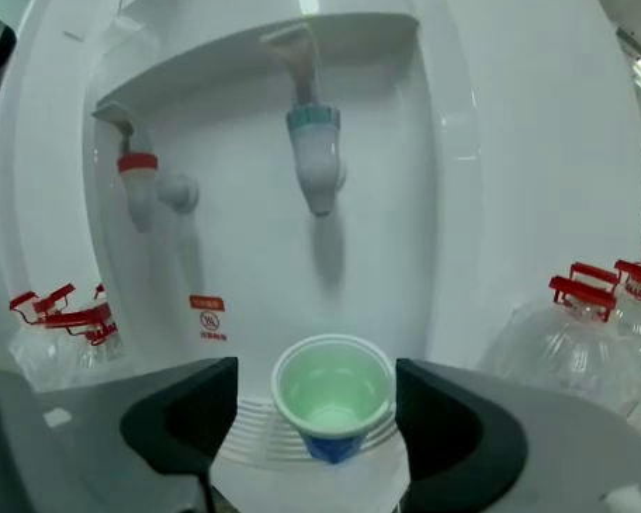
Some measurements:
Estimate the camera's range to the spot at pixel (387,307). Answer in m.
0.152 meters
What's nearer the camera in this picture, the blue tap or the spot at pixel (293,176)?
the blue tap
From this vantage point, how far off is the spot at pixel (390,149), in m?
0.125 meters
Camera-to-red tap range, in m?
0.098 meters
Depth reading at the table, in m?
no table visible
